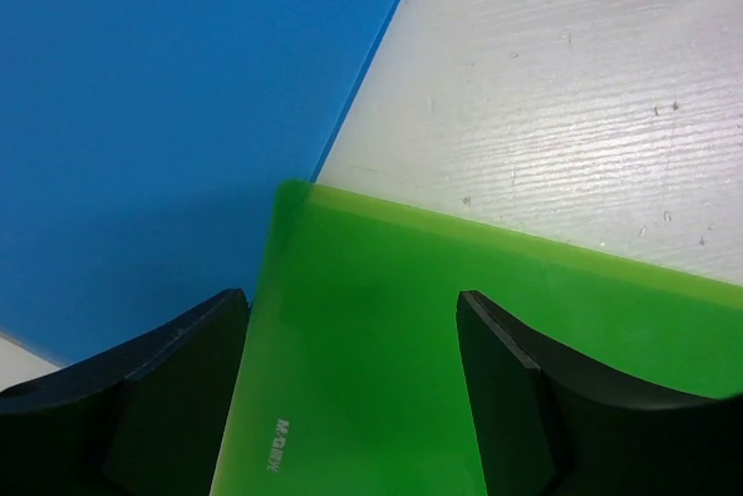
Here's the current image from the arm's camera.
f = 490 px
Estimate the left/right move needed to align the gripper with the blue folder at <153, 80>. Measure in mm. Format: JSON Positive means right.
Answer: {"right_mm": -88}
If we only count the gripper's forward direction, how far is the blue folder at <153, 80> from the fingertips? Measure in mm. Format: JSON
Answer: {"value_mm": 108}
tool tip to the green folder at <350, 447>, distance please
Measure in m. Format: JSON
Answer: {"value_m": 0.098}
